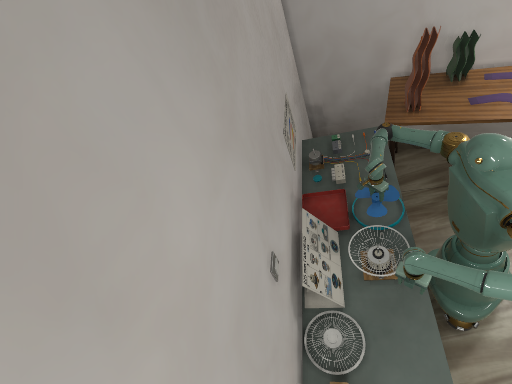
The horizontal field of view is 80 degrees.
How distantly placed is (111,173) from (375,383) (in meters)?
1.329

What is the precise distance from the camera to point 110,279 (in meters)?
0.403

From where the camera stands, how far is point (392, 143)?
92.45 inches

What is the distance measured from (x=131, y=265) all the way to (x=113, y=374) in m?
0.137

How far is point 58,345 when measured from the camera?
1.065ft

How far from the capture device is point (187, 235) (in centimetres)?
60.0

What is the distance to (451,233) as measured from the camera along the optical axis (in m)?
2.333

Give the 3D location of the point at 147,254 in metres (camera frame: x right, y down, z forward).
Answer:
(-0.170, 0.098, 0.480)

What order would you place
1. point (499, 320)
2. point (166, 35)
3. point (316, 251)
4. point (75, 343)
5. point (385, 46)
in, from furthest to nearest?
point (385, 46) > point (499, 320) > point (316, 251) > point (166, 35) > point (75, 343)

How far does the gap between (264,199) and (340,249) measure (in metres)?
0.714

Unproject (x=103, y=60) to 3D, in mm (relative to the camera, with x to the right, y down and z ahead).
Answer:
(-221, -191, 443)

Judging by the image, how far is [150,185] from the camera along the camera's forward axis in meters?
0.510

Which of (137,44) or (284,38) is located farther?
(284,38)

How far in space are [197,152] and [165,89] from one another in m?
0.151

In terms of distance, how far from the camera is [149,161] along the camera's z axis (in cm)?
51.6

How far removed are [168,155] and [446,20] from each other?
2.368m

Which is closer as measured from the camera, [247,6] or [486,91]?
[247,6]

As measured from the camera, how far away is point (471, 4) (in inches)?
77.49

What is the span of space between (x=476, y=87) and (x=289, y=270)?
1892 millimetres

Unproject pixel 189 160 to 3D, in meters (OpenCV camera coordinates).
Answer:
(-0.141, -0.067, 0.647)

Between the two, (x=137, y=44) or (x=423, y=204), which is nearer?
(x=137, y=44)

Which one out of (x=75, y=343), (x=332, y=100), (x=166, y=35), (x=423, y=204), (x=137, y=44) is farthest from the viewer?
(x=332, y=100)

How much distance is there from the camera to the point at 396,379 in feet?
4.016
